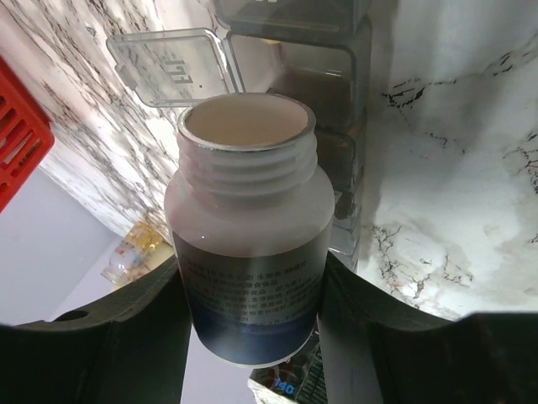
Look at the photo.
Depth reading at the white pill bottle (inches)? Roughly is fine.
3

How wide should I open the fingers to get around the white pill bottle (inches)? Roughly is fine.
2

